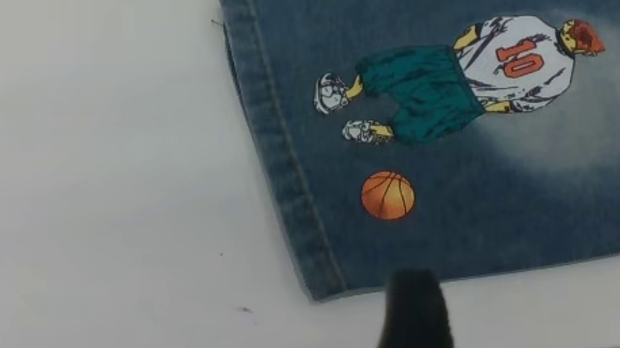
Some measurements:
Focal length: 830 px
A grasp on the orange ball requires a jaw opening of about 3 cm.
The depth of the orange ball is 42 cm.
